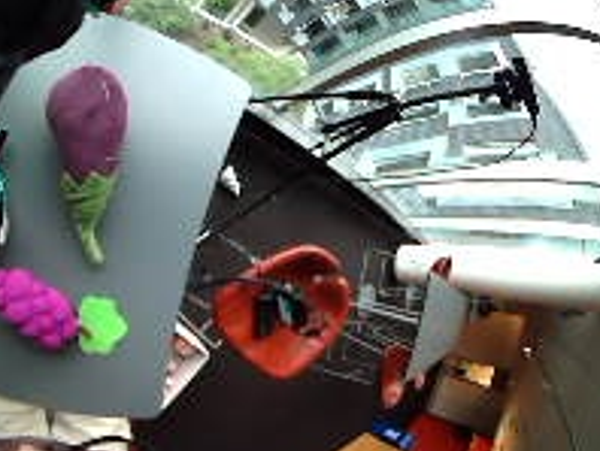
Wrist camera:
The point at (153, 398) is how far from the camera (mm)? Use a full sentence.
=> The point at (153, 398) sits 219 mm from the camera.
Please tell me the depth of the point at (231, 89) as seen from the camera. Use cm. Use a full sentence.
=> The point at (231, 89) lies at roughly 30 cm from the camera.
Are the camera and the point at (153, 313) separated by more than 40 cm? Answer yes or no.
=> no
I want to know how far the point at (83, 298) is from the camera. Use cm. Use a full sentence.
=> The range from the camera to the point at (83, 298) is 18 cm.
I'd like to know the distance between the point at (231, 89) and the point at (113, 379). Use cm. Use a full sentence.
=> A straight line from the point at (231, 89) to the point at (113, 379) would be 43 cm long.
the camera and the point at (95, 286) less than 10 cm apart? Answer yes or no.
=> no
